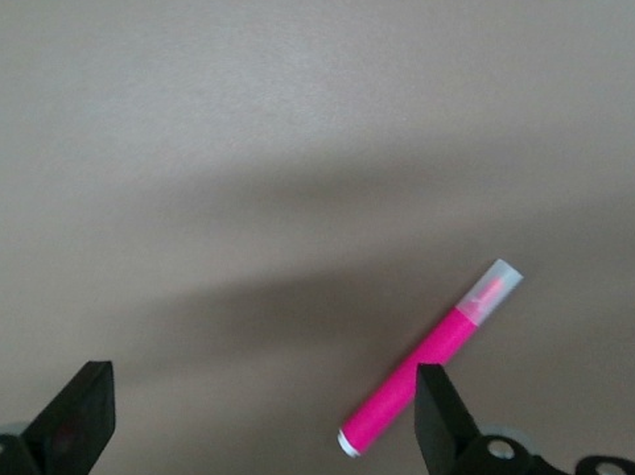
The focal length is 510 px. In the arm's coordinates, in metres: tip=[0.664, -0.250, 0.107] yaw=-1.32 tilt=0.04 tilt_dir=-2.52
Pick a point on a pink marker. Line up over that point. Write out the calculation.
Pink marker: at (366, 425)
Going straight down, the gripper lands at: (275, 274)
Gap right in the image ≈ 0.046 m
Gap up in the image ≈ -0.081 m
Image right, in the arm's axes = (cos(yaw), sin(yaw)) = (cos(-1.32), sin(-1.32)) = (0.248, -0.969)
Image up, in the arm's axes = (-sin(yaw), cos(yaw)) = (0.969, 0.248)
Move = gap right × image right + gap up × image up = 0.046 × (0.248, -0.969) + (-0.081) × (0.969, 0.248) = (-0.067, -0.065) m
Goal = tip + move = (0.664, -0.250) + (-0.067, -0.065) = (0.597, -0.315) m
Distance to move = √((-0.067)² + (-0.065)²) = 0.093 m
Lined up before moving (within 0.02 m)? 0.093 ≥ 0.02, so no
